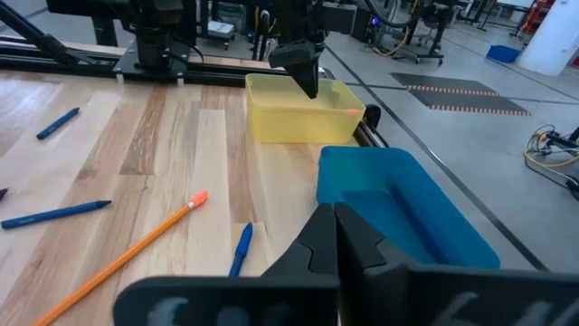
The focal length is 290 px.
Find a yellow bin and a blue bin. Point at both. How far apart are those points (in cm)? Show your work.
Yellow bin: at (292, 118), depth ≈ 44.7 cm
Blue bin: at (374, 179), depth ≈ 40.3 cm
Gap across the image ≈ 14.6 cm
Depth gap = 44.7 - 40.3 = 4.4 cm
Straight-line distance = √(gap across the image² + depth gap²) = √(14.6² + 4.4²) = 15.2 cm
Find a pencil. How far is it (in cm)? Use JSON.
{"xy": [197, 199], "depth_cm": 33.4}
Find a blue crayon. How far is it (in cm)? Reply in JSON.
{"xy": [73, 112], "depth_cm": 43.4}
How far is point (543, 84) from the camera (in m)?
4.503
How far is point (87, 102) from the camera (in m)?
0.471
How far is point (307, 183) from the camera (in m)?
0.403
